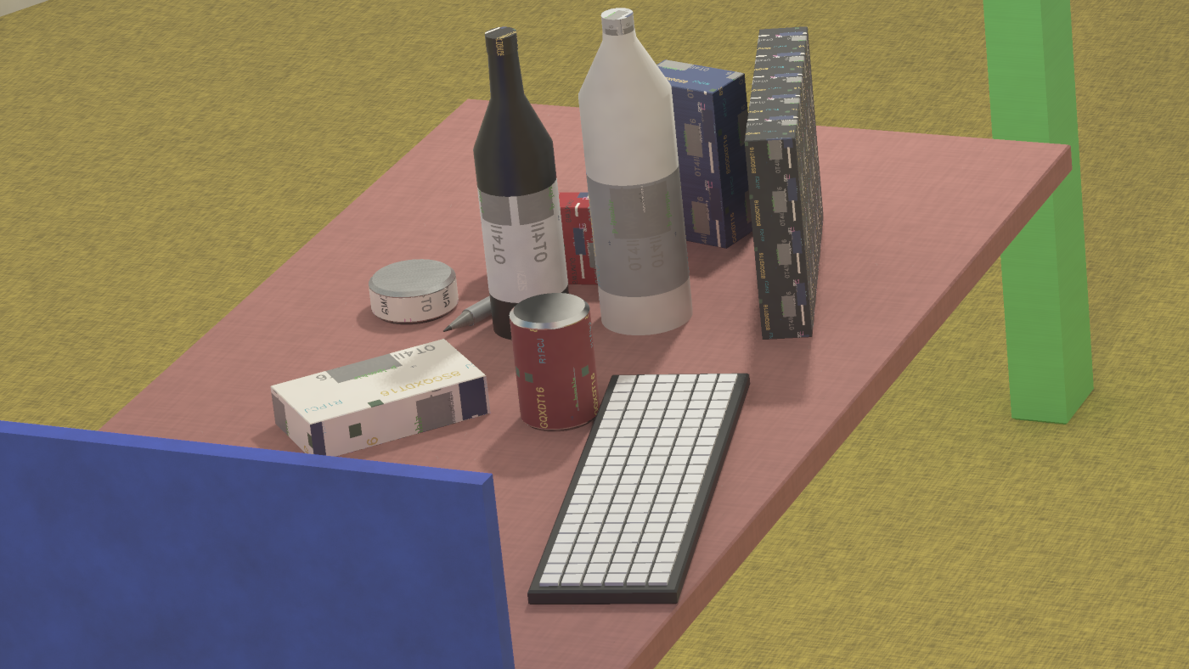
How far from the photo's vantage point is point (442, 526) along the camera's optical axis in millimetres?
4054

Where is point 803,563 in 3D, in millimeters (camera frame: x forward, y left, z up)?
(6498, -262, -286)

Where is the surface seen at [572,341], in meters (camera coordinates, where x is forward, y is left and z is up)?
(4.735, 0.020, -0.007)

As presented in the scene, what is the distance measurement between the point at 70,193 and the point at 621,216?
10.013ft

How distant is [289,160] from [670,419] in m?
3.20

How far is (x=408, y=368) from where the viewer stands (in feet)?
15.86

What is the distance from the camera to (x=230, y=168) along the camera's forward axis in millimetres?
7868

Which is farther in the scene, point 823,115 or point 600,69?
point 823,115

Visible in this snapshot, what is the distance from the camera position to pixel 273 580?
4145 millimetres

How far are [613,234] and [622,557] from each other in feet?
1.67

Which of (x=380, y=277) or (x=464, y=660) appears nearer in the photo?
(x=464, y=660)

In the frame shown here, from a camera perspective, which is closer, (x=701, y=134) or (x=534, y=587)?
(x=534, y=587)

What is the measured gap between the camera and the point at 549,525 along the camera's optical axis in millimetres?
4598

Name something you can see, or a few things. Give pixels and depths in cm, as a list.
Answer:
- box (380, 399): 477.7 cm
- can (413, 291): 500.7 cm

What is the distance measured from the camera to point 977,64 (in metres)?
7.96

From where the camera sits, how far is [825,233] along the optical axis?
5.13 meters

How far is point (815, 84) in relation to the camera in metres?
7.95

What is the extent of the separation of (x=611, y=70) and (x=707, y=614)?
1656 millimetres
